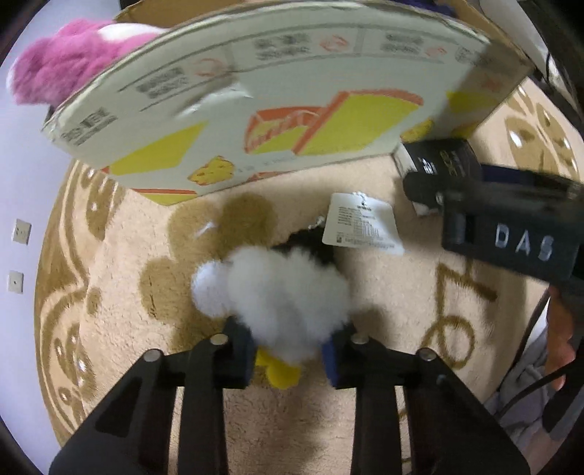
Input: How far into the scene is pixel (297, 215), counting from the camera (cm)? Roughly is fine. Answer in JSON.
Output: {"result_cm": 13}
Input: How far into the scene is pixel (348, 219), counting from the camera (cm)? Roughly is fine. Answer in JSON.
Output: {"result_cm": 12}
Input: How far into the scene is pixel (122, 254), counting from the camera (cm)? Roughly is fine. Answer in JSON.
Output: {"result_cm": 14}
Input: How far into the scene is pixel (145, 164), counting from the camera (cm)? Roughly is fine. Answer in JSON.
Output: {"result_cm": 9}
